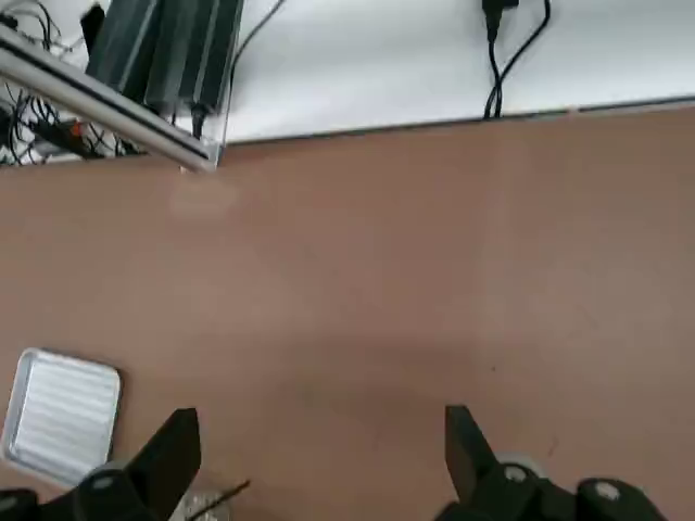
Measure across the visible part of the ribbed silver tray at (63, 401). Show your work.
True size ≈ 20.3 cm
Edge pixels: (47, 478), (75, 358)
Apparent size = √((75 - 47)² + (478 - 358)²) = 123 px
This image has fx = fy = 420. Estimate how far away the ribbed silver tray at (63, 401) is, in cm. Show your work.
Distance = focal length × true size / apparent size = 420 × 20.3 / 123 = 69.3 cm
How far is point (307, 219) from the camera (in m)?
0.60
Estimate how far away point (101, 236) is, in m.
0.75
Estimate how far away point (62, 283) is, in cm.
77.4
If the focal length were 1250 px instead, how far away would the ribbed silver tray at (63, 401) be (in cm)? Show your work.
Distance = focal length × true size / apparent size = 1250 × 20.3 / 123 = 206.3 cm
